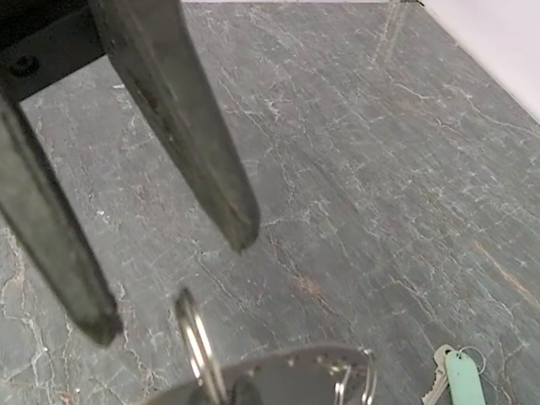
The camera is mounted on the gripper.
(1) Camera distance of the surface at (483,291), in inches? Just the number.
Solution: 18.9
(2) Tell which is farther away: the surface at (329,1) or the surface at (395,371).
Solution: surface at (329,1)
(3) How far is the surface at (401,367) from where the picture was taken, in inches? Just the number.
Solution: 16.4
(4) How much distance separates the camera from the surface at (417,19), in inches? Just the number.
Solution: 31.4
